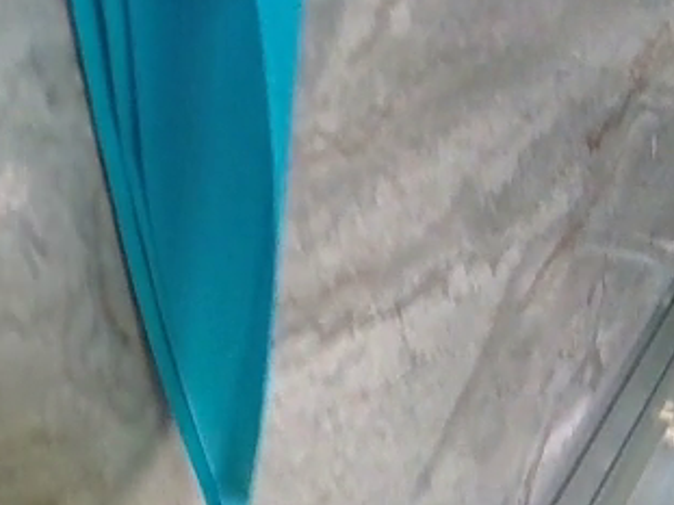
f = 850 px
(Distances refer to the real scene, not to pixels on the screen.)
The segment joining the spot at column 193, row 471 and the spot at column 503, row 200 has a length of 3.3 inches.
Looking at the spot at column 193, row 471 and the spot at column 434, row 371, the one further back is the spot at column 434, row 371.
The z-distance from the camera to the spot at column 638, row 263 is 9.9 inches.
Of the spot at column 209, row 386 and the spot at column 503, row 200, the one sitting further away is the spot at column 503, row 200.
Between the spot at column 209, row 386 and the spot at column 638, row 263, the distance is 7.3 inches.
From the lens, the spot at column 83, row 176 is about 3.1 inches away.
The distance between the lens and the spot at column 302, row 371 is 4.6 inches.
